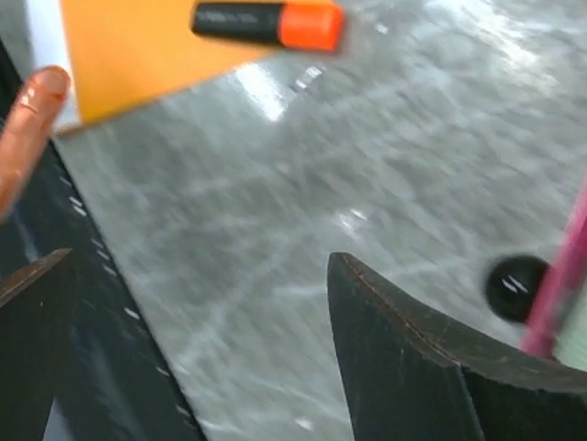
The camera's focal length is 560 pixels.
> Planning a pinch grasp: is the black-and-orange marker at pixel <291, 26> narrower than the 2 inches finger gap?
yes
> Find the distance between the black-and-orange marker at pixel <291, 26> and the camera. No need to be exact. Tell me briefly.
The black-and-orange marker at pixel <291, 26> appears at a camera distance of 0.34 meters.
